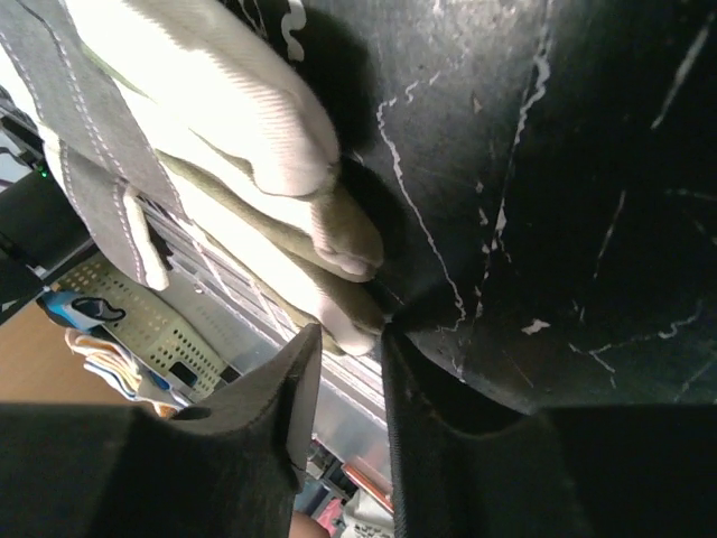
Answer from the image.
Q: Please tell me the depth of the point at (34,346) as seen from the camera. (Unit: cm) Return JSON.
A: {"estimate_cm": 85.0}
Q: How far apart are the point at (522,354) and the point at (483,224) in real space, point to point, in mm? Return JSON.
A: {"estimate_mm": 41}
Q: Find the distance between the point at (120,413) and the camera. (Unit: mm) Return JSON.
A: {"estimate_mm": 33}
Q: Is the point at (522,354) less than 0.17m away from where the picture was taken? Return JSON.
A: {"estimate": true}
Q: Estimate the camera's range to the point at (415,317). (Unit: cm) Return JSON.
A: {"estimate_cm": 12.9}
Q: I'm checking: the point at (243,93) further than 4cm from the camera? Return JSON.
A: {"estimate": true}
